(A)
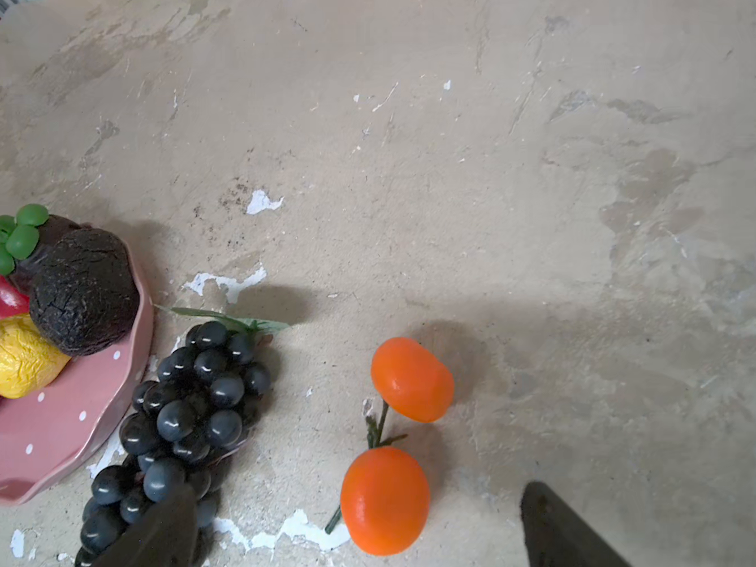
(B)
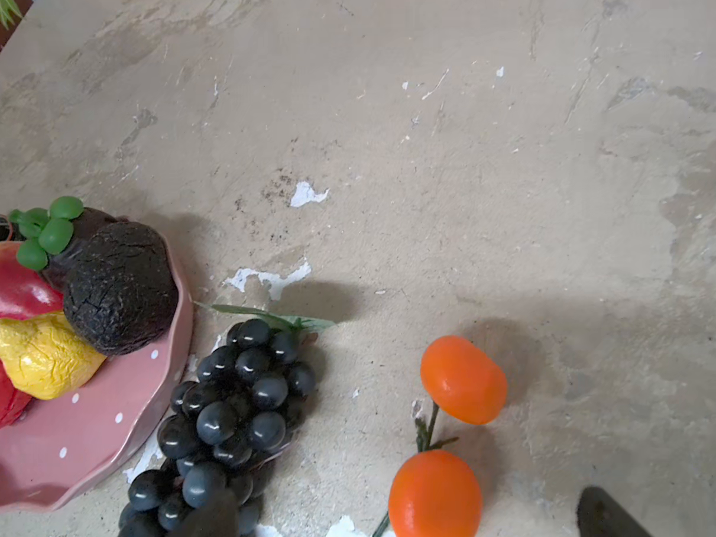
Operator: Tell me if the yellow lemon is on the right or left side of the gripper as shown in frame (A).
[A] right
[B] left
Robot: [B]
